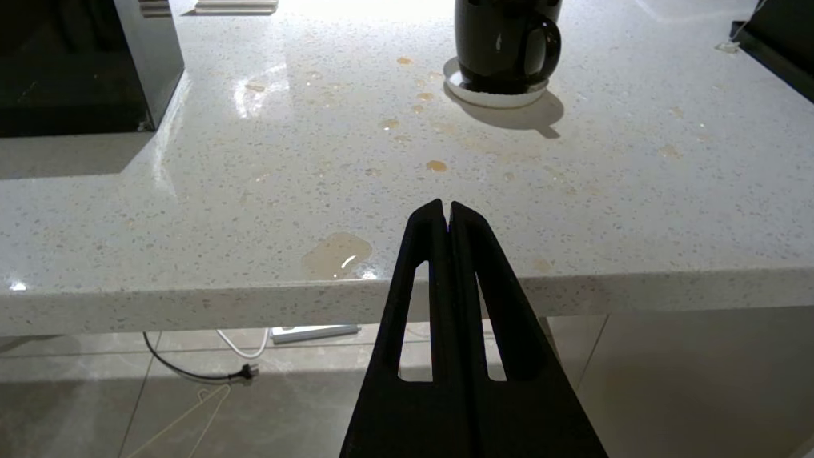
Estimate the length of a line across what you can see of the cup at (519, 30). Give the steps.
Actual span ≈ 8.9 cm
Endpoints: (455, 27), (558, 32)
Span in the image = sqrt((558 - 455)^2 + (32 - 27)^2) = 103 px
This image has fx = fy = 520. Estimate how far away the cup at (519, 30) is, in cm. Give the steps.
Depth = focal length * actual span / span in the image = 520 * 8.9 / 103 = 44.9 cm
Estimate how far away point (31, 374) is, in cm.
125.5
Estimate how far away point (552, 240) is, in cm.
34.8
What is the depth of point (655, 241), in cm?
34.9
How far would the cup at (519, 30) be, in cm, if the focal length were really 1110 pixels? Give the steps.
Depth = focal length * actual span / span in the image = 1110 * 8.9 / 103 = 95.9 cm
